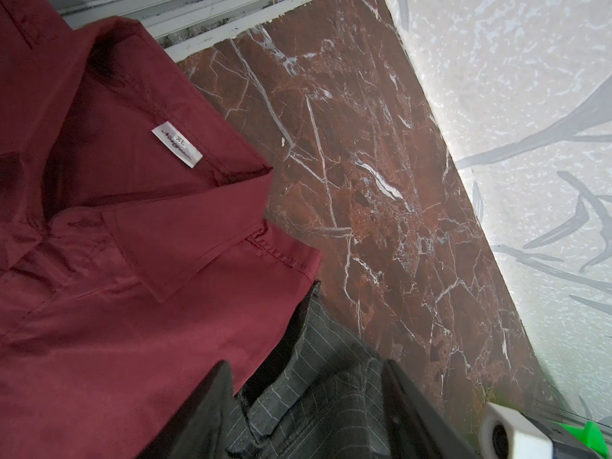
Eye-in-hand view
**If the gripper needs to retreat from the white size label at pixel column 170, row 136, does it go right or left from the camera's viewpoint?
Options: left | right**
right

**Would pulling the white size label at pixel column 170, row 136 to the left bring it closer to the centre of the photo?
Options: yes | no**
no

